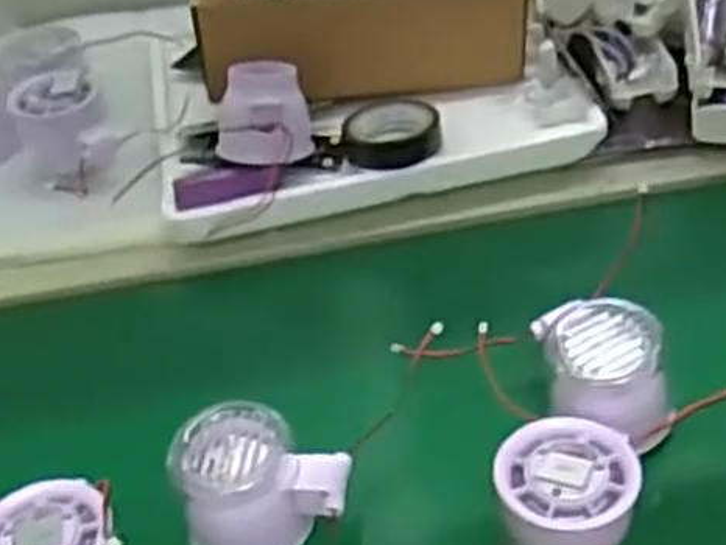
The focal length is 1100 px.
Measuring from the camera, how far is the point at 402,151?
666 mm

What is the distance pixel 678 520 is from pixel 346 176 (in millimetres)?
277

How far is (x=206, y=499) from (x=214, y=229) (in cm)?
20.4

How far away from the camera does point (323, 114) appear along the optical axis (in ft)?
2.283

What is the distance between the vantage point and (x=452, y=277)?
79.8 cm

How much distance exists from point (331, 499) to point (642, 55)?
1.308 ft

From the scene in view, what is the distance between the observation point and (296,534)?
500mm

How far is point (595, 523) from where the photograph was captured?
440 millimetres

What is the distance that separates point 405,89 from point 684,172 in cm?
18.7

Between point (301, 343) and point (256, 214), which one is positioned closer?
point (256, 214)

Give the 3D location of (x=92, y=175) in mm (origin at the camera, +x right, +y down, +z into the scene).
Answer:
(-181, -65, 744)

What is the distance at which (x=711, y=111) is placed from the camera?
657 millimetres

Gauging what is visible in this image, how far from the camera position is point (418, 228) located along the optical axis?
0.700 meters

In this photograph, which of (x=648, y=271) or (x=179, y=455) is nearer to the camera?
(x=179, y=455)

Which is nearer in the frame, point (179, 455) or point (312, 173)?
point (179, 455)

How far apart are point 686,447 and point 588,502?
5.60 inches

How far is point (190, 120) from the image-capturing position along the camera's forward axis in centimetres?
69.3

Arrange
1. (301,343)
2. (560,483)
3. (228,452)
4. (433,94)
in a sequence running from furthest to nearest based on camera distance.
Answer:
(301,343)
(433,94)
(228,452)
(560,483)

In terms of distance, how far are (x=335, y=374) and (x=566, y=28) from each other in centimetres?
29.6

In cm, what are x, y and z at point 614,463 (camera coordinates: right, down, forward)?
(10.5, 7.9, 45.5)

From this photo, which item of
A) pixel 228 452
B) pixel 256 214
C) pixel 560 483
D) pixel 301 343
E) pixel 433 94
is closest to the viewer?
pixel 560 483

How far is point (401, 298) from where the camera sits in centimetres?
79.7

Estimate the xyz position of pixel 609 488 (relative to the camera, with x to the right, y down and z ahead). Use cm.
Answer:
(10.1, 8.8, 44.7)
